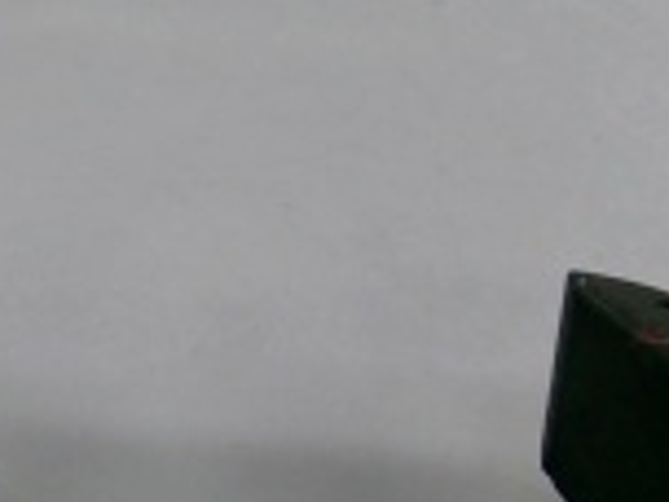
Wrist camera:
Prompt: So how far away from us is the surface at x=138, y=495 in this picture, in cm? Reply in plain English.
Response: In this image, the depth of the surface at x=138, y=495 is roughly 11.9 cm.

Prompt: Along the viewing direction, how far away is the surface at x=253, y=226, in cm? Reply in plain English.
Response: The surface at x=253, y=226 appears at a camera distance of 15.2 cm.

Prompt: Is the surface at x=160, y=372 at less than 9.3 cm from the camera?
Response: No.

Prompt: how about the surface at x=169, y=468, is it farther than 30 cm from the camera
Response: No.

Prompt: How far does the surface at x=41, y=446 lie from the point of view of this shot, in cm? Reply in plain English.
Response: The surface at x=41, y=446 appears at a camera distance of 12.1 cm.

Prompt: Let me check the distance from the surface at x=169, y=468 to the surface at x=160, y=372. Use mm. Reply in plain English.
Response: The surface at x=169, y=468 and the surface at x=160, y=372 sit about 15 mm from each other.

